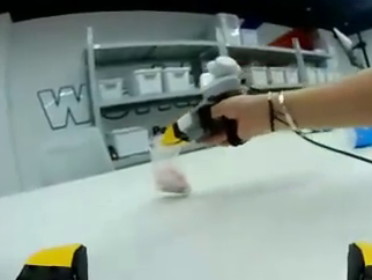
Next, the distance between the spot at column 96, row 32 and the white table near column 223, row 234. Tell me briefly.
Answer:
Estimated: 3.29 metres.
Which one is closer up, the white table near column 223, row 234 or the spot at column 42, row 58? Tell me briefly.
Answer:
The white table near column 223, row 234 is nearer the lens.
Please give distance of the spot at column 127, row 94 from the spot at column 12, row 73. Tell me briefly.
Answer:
roughly 1.58 metres
